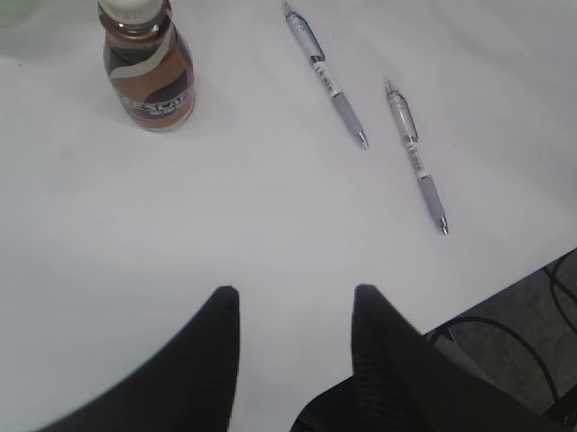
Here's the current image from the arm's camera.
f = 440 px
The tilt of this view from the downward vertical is 12 deg.
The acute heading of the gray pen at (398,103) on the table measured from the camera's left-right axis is 70 deg.
